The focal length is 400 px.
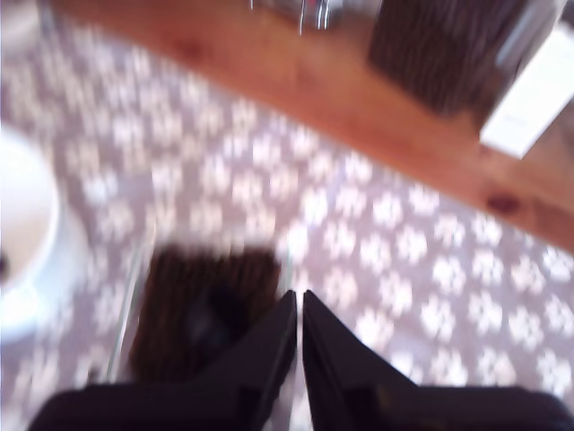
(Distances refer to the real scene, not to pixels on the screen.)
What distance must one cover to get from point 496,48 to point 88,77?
446 millimetres

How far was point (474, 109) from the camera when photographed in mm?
511

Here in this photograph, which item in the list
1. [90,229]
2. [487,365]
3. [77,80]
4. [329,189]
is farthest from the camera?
[77,80]

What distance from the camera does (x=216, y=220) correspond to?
15.40 inches

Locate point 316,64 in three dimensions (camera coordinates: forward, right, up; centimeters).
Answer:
(52.1, 2.9, 19.6)

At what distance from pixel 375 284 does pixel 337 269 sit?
0.121 feet

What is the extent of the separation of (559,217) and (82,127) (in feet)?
1.691

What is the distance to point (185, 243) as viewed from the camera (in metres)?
0.327

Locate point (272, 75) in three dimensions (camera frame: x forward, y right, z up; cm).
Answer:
(50.1, -2.6, 17.4)

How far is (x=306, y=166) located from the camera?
434mm

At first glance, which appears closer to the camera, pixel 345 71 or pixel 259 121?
pixel 259 121

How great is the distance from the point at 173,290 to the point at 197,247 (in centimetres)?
3.9

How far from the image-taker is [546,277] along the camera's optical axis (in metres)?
0.395

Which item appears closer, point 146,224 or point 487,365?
point 487,365

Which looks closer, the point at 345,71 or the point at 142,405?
the point at 142,405

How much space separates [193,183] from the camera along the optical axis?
409mm

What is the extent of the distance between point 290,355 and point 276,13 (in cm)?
55.1

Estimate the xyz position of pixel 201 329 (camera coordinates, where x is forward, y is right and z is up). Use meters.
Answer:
(0.294, -0.066, -0.081)

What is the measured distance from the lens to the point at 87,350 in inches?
12.70

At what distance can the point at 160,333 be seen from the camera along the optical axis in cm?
29.5

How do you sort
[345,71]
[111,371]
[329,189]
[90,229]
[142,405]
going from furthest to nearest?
[345,71] → [329,189] → [90,229] → [111,371] → [142,405]

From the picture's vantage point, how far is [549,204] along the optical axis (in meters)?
0.447

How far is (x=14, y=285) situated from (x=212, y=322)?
141 millimetres
